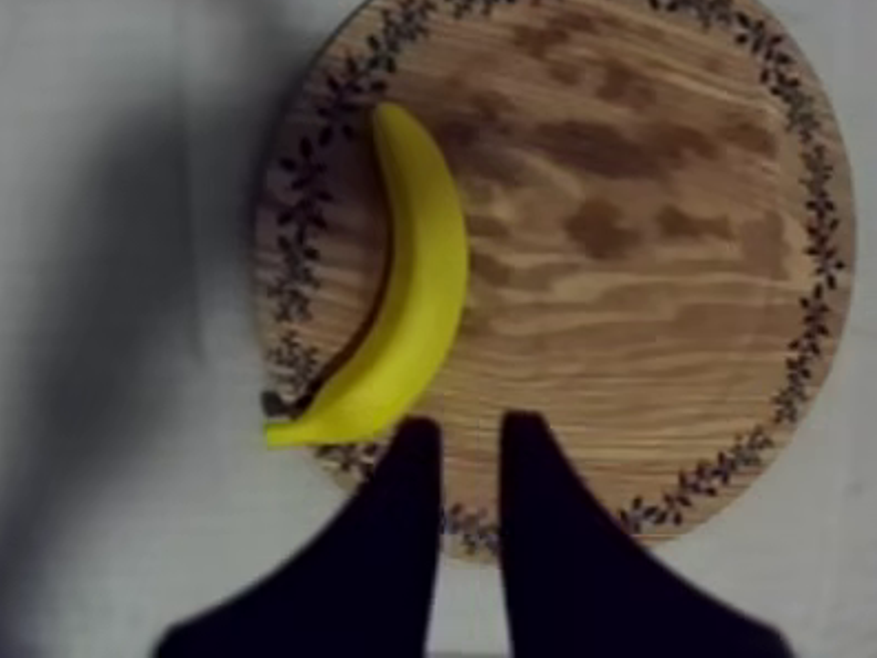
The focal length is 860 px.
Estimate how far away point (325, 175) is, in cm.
34.6
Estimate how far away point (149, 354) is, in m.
0.340
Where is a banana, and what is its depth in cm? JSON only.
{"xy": [409, 281], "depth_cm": 33.7}
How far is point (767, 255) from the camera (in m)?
0.419
